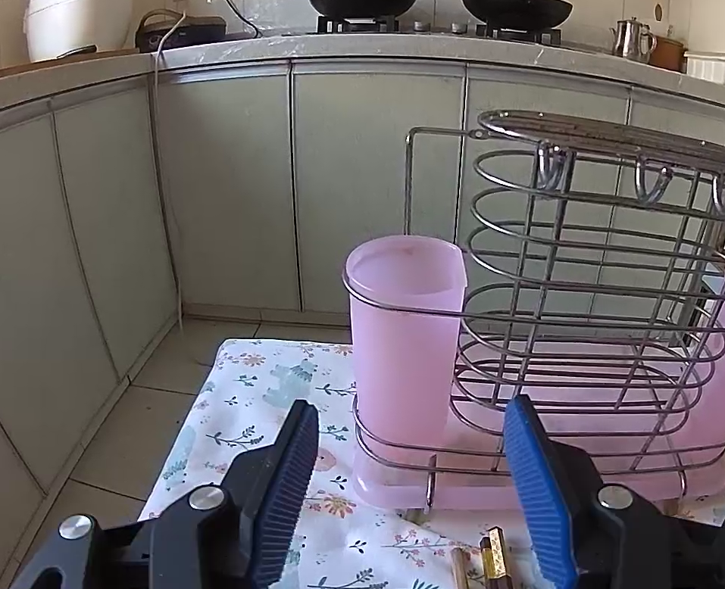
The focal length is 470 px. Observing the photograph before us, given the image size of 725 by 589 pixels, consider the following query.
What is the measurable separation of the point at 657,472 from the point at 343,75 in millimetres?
971

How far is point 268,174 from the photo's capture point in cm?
110.2

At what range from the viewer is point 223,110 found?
40.57 inches

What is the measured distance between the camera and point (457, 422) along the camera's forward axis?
0.290 m

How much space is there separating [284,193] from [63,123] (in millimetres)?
565

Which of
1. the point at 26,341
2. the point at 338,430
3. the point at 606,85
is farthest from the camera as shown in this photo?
the point at 606,85

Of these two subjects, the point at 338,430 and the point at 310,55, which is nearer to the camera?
the point at 338,430

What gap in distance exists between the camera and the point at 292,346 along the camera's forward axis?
433mm

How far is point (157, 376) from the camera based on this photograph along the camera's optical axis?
3.664ft

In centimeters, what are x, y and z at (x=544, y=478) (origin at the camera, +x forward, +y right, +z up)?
(8.1, 3.5, -3.6)

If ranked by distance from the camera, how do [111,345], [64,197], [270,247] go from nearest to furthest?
[64,197] → [111,345] → [270,247]

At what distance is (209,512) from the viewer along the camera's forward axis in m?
0.073

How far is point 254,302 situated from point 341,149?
1.653 ft

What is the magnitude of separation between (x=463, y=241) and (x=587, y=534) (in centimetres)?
109.3

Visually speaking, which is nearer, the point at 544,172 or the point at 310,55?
the point at 544,172

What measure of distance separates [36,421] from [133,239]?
507 mm

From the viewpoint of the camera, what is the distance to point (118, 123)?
913 mm

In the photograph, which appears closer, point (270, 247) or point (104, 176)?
point (104, 176)

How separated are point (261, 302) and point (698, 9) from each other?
5.399ft

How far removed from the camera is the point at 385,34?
90.2 cm

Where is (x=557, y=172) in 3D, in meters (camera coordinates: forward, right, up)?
(0.162, 0.073, 0.046)

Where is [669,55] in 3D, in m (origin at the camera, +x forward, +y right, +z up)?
(1.028, 0.889, 0.716)

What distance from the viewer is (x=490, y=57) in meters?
0.896
